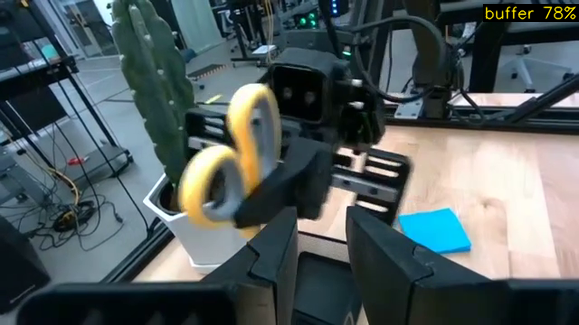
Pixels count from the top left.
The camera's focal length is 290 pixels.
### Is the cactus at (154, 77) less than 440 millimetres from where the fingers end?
Yes.

